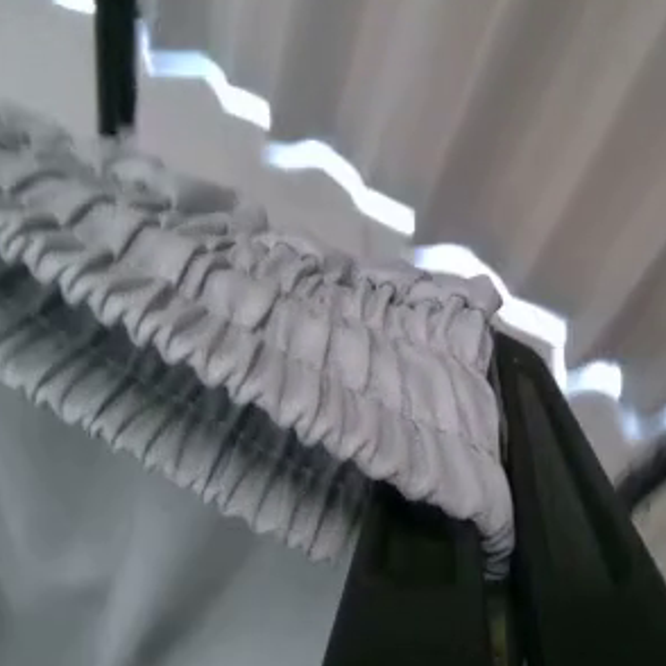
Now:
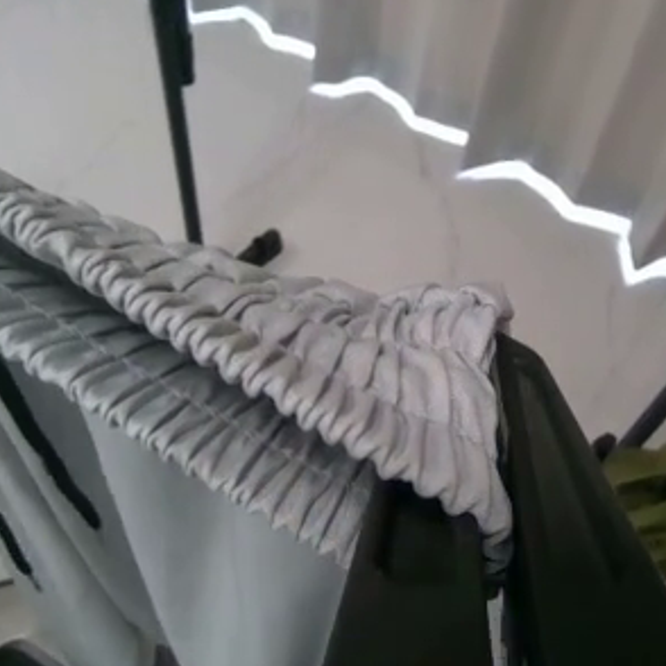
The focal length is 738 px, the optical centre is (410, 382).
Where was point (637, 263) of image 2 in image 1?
[571, 369]
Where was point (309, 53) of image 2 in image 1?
[263, 116]
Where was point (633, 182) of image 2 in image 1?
[573, 294]
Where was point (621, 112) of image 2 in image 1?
[570, 219]
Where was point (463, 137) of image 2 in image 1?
[411, 220]
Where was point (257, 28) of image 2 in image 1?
[213, 86]
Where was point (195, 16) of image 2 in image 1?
[149, 63]
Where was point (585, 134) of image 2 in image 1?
[532, 235]
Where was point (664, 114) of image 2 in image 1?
[612, 228]
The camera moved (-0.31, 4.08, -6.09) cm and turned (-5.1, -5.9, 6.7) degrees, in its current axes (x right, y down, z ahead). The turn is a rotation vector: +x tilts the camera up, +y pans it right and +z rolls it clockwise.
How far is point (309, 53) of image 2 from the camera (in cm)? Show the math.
Match in image 1: (263, 116)
Lens distortion: small
Corrected for the turn = (263, 116) rotated by (5.1, 5.9, -6.7) degrees = (302, 60)
Disparity in x = 302 - 309 = -7 px, too small to triangulate
Depth ≈ 168.2 cm
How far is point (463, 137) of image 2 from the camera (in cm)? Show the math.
Match in image 1: (411, 220)
Lens distortion: small
Corrected for the turn = (411, 220) rotated by (5.1, 5.9, -6.7) degrees = (465, 145)
Disparity in y = 145 - 137 = 8 px, too small to triangulate
Depth ≈ 157.9 cm
